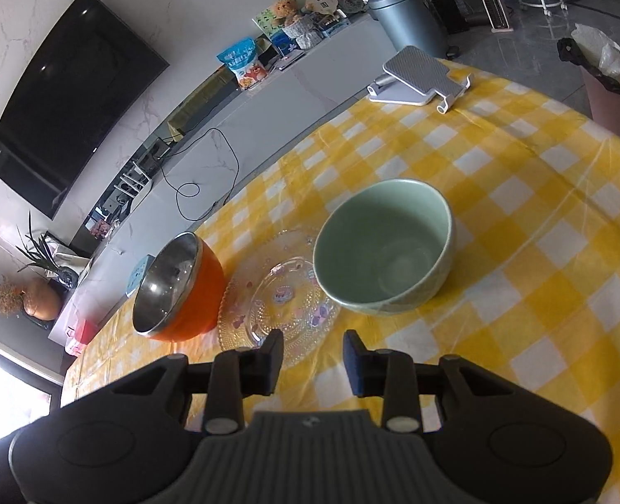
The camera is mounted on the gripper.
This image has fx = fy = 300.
In camera coordinates, the surface at (549, 130) has a depth of 205 millimetres.
From the lens, the surface at (267, 105) is about 1313 millimetres away.
Checking the surface at (258, 10) against the surface at (341, 182), the farther from the camera turns out to be the surface at (258, 10).
